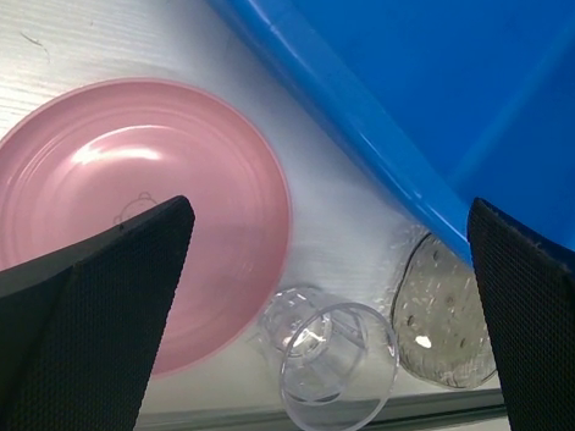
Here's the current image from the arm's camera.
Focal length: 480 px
- Suppose the grey speckled plate at column 440, row 326 gets bumped rightward in the photo. Does that move it toward the centre? Return JSON.
- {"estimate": "no"}
- For the pink plate at column 115, row 147 to come late in a sideways sweep across the picture, which side should the sweep start on, right or left? Return JSON.
- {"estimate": "right"}
- To centre the pink plate at column 115, row 147 in the frame, would a right or left pan of the camera help? Return JSON.
- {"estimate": "left"}
- Suppose the robot wants the blue plastic bin at column 495, row 21 dead centre in its view. Should it rotate the camera right or left? Return JSON.
- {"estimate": "right"}
